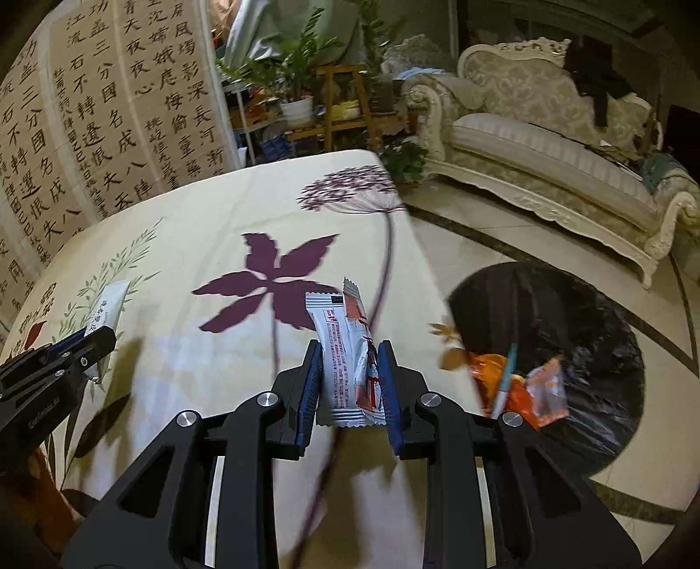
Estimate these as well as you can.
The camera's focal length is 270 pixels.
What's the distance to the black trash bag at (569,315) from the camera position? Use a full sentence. The distance from the camera to the black trash bag at (569,315) is 276 mm.
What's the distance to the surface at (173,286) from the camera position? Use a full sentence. The distance from the camera to the surface at (173,286) is 211 mm.
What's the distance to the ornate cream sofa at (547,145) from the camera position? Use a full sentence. The distance from the camera to the ornate cream sofa at (547,145) is 945 mm.
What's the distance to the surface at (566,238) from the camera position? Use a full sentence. The distance from the camera to the surface at (566,238) is 1131 mm.
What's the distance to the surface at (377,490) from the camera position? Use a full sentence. The distance from the camera to the surface at (377,490) is 97 mm.
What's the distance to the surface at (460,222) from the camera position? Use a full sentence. The distance from the camera to the surface at (460,222) is 1280 mm.
